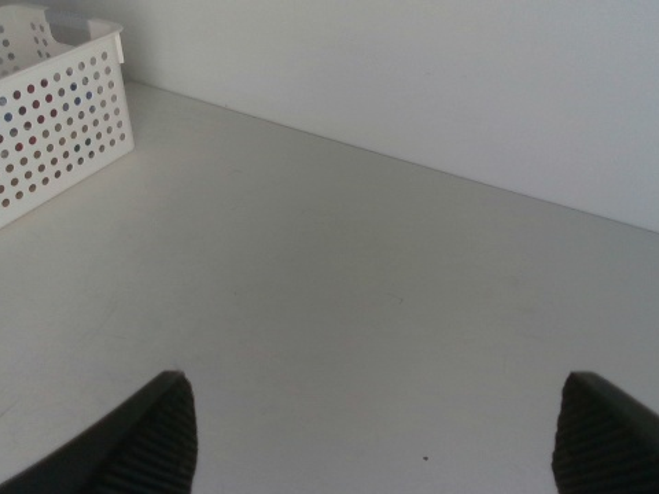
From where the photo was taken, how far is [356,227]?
0.634 m

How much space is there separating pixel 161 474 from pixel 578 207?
623 mm

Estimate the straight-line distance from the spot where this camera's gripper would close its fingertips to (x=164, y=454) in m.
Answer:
0.040

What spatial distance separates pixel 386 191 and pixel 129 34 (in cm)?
43.8

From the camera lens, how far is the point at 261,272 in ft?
1.900

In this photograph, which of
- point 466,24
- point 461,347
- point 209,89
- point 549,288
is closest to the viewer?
point 461,347

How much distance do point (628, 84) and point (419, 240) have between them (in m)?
0.232

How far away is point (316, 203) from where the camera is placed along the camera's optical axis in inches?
26.41

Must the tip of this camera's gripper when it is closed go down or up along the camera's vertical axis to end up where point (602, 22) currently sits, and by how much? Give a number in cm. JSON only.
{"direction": "up", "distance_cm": 22.5}

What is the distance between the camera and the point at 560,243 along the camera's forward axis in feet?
1.987

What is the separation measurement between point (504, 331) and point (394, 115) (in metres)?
0.298

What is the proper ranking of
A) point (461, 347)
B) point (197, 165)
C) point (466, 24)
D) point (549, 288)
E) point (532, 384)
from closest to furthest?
point (532, 384) < point (461, 347) < point (549, 288) < point (466, 24) < point (197, 165)

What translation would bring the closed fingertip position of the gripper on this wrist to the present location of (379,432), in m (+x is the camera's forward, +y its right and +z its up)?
(0.316, 0.026, -0.098)

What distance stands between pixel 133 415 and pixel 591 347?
1.535ft

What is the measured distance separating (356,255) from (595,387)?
1.610 ft

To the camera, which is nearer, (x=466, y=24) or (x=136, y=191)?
(x=466, y=24)

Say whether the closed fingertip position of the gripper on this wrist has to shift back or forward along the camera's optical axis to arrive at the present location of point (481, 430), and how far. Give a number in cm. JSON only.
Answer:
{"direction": "forward", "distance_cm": 31.6}

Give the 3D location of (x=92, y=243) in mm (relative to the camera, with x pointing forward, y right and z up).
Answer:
(619, -234, 3)

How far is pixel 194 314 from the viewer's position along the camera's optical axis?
1.752 feet

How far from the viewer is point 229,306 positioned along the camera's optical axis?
541 millimetres

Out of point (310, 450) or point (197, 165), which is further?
point (197, 165)

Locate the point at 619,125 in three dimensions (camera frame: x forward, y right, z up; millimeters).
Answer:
(576, 269, 113)

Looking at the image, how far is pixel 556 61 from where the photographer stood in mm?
573

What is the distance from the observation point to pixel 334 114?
748mm

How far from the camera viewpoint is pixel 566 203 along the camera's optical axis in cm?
65.3

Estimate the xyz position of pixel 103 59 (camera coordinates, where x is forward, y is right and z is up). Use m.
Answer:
(0.670, -0.241, 0.200)
